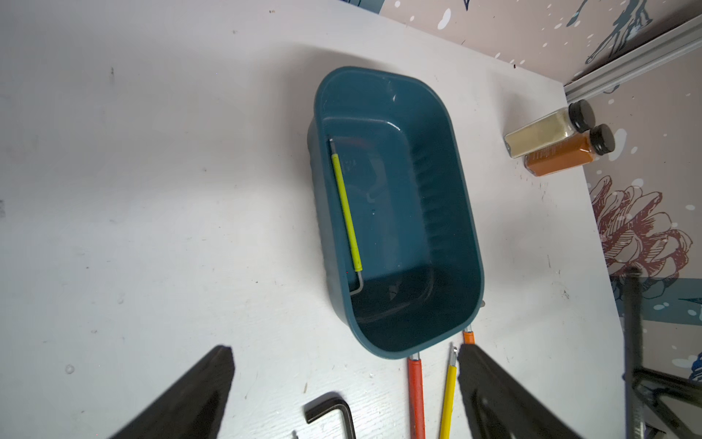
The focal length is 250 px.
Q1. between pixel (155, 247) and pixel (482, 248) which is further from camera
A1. pixel (482, 248)

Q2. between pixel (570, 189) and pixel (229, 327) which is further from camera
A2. pixel (570, 189)

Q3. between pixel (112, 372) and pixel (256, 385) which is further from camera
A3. pixel (256, 385)

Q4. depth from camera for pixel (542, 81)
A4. 0.546 m

